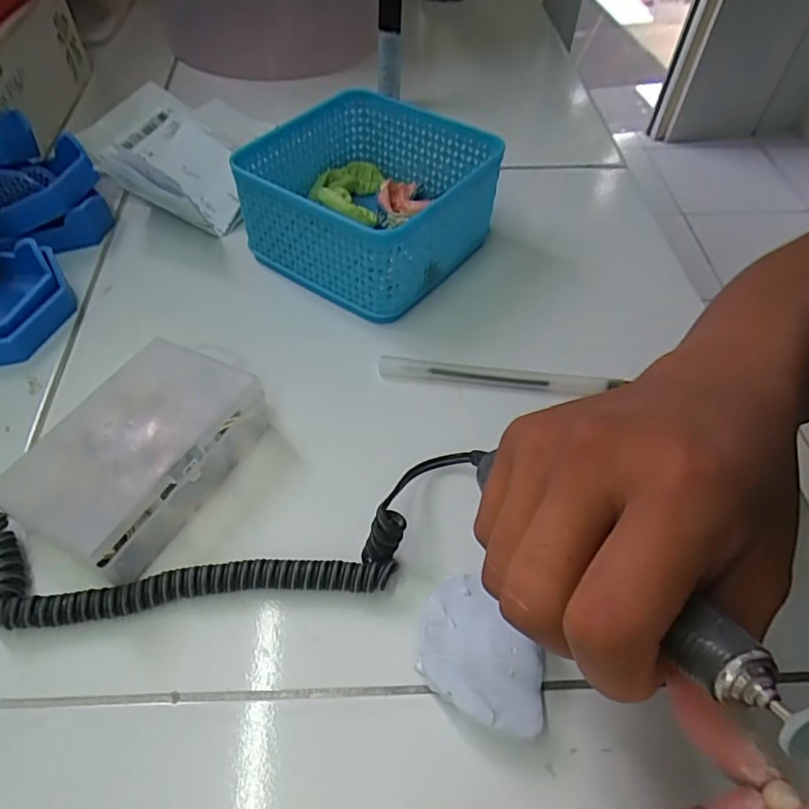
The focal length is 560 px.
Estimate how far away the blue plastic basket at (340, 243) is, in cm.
36.9
